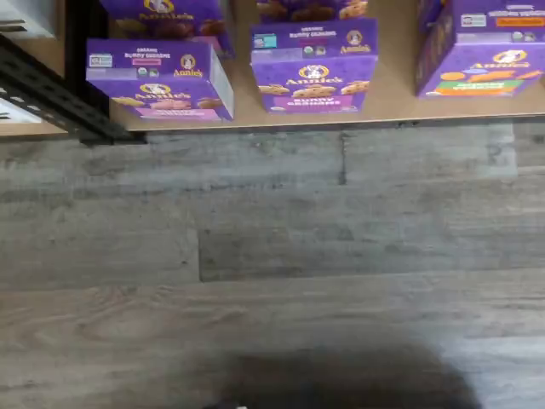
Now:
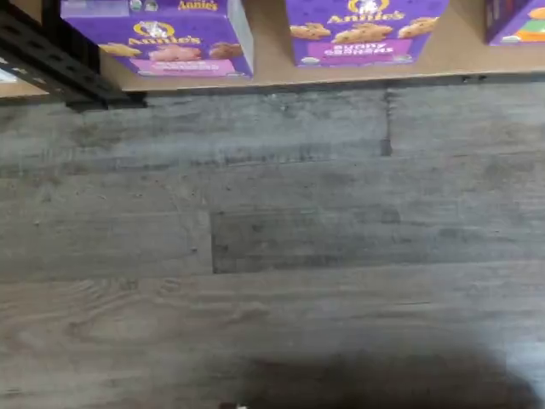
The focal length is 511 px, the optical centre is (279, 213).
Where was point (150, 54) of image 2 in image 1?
[151, 104]
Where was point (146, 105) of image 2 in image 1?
[146, 142]
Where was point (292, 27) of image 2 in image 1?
[260, 86]
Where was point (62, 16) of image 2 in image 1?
[87, 79]
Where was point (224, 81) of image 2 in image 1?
[209, 124]
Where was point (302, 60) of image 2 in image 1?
[272, 109]
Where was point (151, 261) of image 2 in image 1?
[147, 271]
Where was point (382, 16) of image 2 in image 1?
[326, 80]
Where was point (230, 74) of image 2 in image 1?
[214, 119]
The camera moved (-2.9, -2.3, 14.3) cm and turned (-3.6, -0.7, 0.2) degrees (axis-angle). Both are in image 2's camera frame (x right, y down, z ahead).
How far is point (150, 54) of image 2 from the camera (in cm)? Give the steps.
Match in image 1: (151, 104)
Lens distortion: small
Corrected for the turn = (151, 104) rotated by (3.6, 0.7, -0.2) degrees = (155, 71)
Parallax in y = 71 - 54 = 17 px
Pixels from centre = 71 - 213 = -142 px
Depth = (focal length × move down - pixels from centre × move ahead) / parallax = (511 × (-2.3) - (-142) × 14.3) / 17 = (-1175.3 - (-2030.6)) / 17 = 855.3 / 17 = 50.3 cm
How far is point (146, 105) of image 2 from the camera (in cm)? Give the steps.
Match in image 1: (146, 142)
Lens distortion: small
Corrected for the turn = (146, 142) rotated by (3.6, 0.7, -0.2) degrees = (151, 110)
Parallax in x = 151 - 146 = 5 px, too small to triangulate
Estimated depth ≈ 69.4 cm
